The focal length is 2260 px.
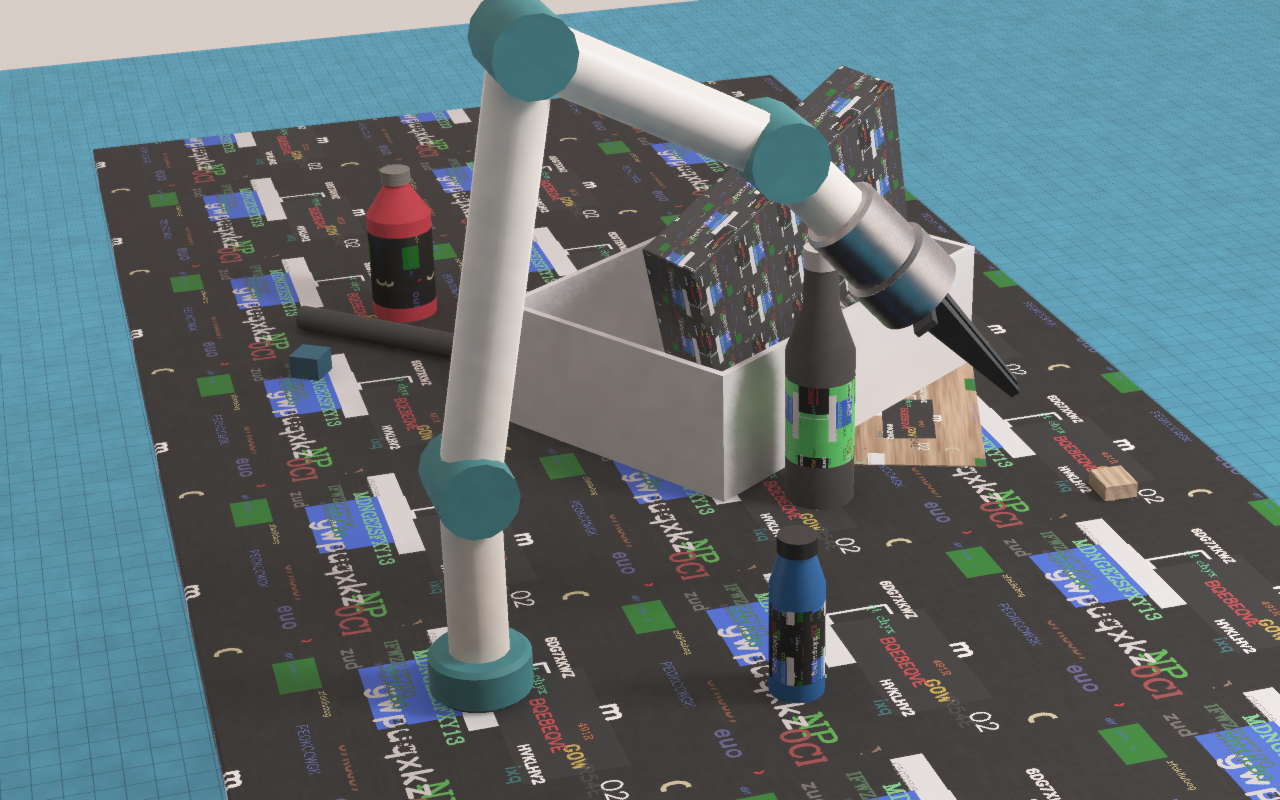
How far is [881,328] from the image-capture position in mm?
2079

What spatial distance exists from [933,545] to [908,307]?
0.983ft

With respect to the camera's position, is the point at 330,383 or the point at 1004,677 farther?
the point at 330,383

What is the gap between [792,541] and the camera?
1.63 metres

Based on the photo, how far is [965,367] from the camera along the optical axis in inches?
86.73

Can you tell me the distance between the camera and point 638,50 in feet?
20.42

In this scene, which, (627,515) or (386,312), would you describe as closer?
(627,515)

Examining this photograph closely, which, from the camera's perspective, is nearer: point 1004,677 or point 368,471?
point 1004,677

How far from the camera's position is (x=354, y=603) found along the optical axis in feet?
5.97

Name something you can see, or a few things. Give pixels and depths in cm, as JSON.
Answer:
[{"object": "block", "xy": [1113, 483], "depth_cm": 194.4}]

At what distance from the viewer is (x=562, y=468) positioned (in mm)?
2029

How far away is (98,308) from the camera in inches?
182.63

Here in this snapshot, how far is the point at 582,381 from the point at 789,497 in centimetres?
21.9

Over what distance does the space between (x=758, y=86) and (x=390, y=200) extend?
882 mm

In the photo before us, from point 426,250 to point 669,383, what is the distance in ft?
1.52

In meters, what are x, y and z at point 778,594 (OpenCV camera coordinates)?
(0.100, 0.141, 1.639)

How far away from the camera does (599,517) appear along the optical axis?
194.3 centimetres

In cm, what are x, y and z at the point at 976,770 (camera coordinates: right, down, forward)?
(23.6, 26.0, 158.8)
